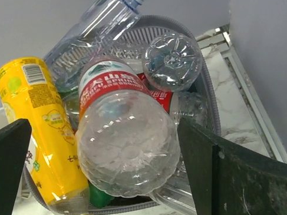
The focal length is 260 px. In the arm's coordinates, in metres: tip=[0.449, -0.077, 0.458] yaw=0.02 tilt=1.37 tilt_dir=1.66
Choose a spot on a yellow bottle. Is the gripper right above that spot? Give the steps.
Yellow bottle: pixel (42, 125)
Spot straight below the gripper: (125, 142)
Offset right in the picture ~ -0.105 m
Offset up in the picture ~ 0.042 m
Picture right, in the arm's axes = (cos(yaw), sin(yaw)) = (cos(0.02), sin(0.02)) = (1.000, 0.020)
Picture up, in the arm's axes = (-sin(yaw), cos(yaw)) = (-0.020, 1.000)
Move = offset right * picture right + offset up * picture up = -0.105 * (1.000, 0.020) + 0.042 * (-0.020, 1.000) = (-0.106, 0.040) m
Goal = tip + move = (0.449, -0.077) + (-0.106, 0.040) = (0.343, -0.037) m
Distance to move = sqrt((-0.106)**2 + 0.040**2) = 0.113 m
Lined up (within 0.02 m)? 0.113 >= 0.02, so no
